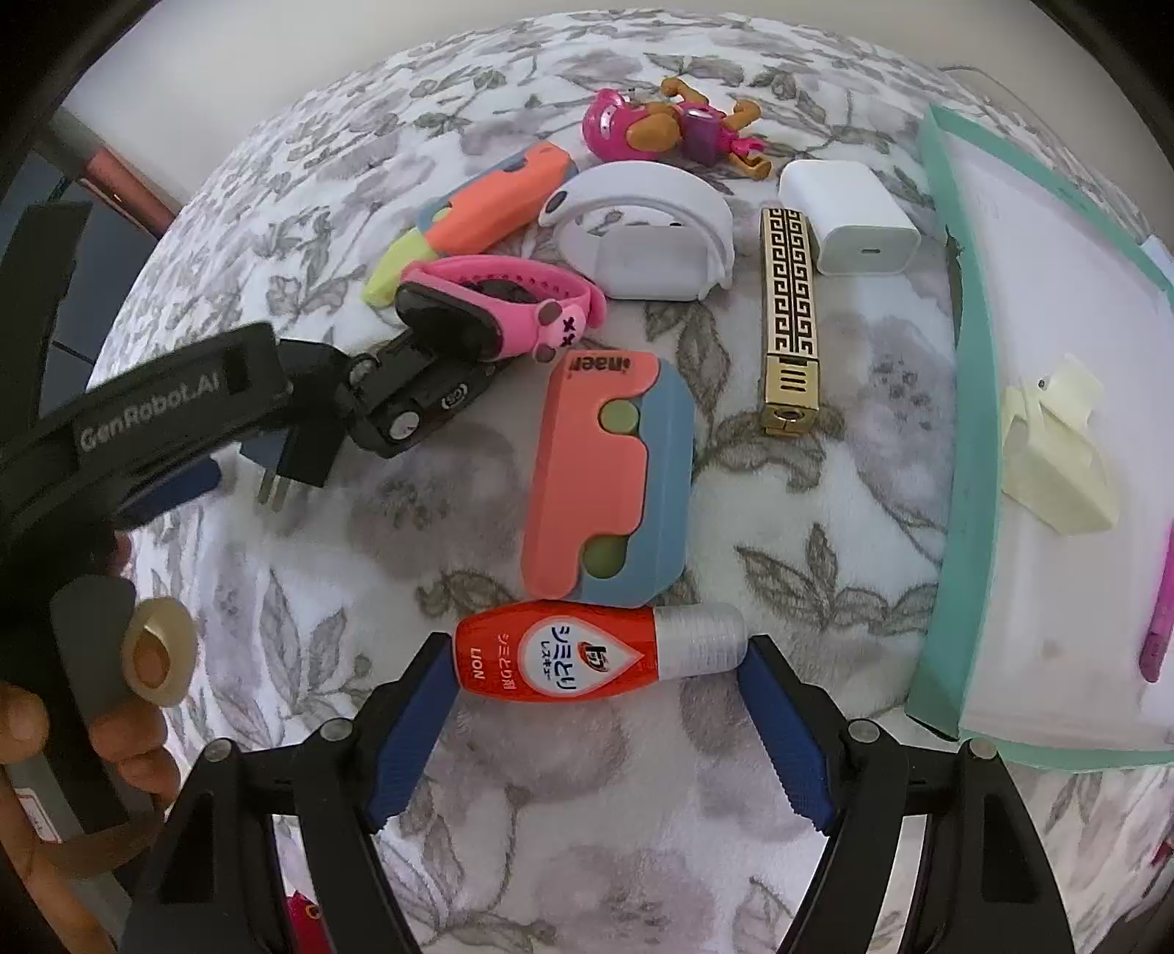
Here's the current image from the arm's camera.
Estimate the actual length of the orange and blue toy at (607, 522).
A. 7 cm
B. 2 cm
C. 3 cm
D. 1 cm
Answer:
A. 7 cm
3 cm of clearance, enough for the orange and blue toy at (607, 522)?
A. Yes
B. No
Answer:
B. No
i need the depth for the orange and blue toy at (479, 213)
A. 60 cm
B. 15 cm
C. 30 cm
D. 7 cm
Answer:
B. 15 cm
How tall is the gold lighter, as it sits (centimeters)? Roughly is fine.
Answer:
2 cm
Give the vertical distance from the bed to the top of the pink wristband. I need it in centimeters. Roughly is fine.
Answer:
4 cm
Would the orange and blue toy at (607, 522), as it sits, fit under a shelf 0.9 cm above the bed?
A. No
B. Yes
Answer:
A. No
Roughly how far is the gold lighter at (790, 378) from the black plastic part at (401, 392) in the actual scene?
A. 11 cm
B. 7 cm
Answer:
A. 11 cm
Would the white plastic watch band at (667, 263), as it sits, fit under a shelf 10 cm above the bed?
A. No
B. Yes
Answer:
B. Yes
